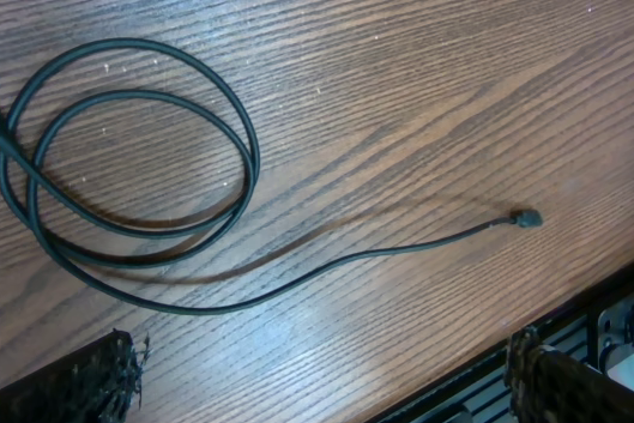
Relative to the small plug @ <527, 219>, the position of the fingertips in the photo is lower.
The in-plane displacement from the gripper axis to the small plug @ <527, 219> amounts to 14 cm to the right and 5 cm down.
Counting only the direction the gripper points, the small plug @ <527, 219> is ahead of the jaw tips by 18 cm.
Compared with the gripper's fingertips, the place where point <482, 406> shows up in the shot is lower.
